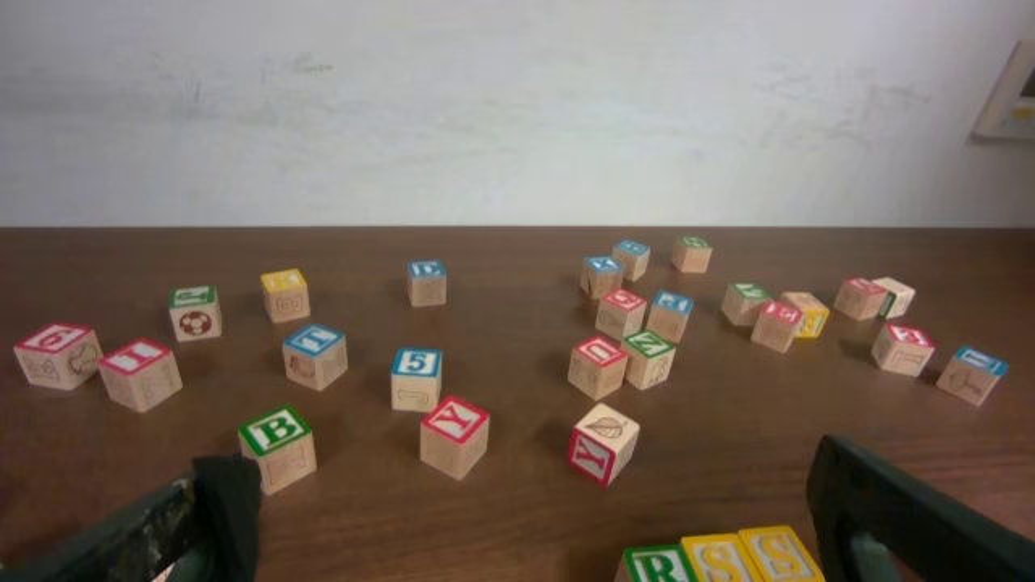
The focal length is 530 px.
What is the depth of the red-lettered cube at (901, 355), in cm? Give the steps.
Actual size ≈ 3.8 cm
Opposite edges: (897, 373), (908, 329)
Size in the image = √((908 − 897)² + (373 − 329)²) = 45 px
Depth = focal length × actual size ÷ size in the image = 530 × 3.8 ÷ 45 = 44.8 cm
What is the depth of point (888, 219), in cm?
77.3
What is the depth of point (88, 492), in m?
0.275
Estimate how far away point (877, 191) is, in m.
0.744
